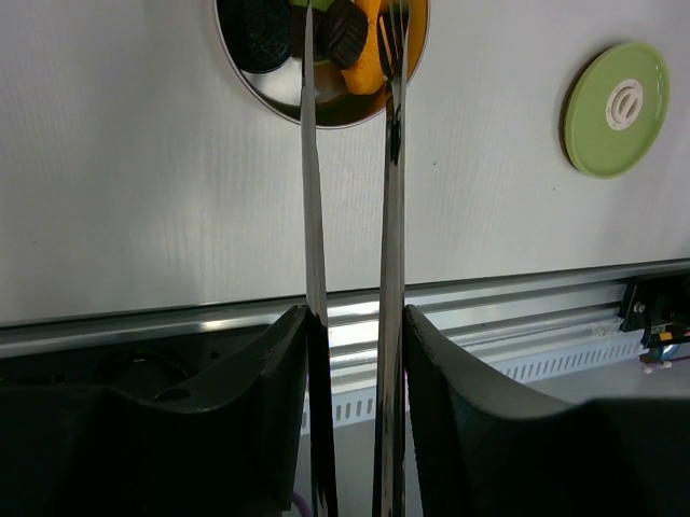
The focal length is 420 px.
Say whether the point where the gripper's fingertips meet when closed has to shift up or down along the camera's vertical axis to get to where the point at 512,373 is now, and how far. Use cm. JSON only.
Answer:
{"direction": "down", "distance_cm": 10.8}

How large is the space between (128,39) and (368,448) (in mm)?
400

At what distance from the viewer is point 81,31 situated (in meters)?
0.227

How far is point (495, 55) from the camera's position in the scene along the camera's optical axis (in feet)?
1.054

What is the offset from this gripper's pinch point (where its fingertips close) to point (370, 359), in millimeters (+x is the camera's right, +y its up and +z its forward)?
(17, -72, 236)

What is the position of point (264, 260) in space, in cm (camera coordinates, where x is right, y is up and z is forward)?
(-6.4, -0.1, 31.5)

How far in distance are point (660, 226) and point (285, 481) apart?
1.743 feet

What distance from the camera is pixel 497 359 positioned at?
0.448 metres

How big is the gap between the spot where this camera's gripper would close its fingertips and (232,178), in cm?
17.4

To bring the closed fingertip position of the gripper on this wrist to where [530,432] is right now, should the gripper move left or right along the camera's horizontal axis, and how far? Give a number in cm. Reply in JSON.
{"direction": "right", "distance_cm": 1.8}

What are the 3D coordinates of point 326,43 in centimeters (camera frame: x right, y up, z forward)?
(-1.3, 11.9, 23.1)

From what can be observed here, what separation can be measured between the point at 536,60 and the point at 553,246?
17.8cm

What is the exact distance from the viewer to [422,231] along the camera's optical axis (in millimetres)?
356

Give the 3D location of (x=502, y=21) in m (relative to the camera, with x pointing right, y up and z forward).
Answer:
(0.114, 0.179, 0.313)

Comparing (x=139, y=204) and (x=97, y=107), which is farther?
(x=139, y=204)

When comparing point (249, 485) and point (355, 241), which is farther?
point (355, 241)

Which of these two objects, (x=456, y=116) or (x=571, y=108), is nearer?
(x=456, y=116)

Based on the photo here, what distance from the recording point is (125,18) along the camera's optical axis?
232 millimetres

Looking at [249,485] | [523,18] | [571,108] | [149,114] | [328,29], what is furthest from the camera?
[571,108]

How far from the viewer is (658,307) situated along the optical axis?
1.660 ft

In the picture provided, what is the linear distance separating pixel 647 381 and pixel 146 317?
2.149 ft

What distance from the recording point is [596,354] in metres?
0.514

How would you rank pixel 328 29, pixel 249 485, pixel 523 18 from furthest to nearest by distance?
pixel 523 18
pixel 328 29
pixel 249 485

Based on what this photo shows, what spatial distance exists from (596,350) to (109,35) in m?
0.568

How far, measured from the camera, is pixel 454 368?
0.294 ft

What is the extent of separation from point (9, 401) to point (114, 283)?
28.1 cm

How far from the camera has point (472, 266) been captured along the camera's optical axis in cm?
39.1
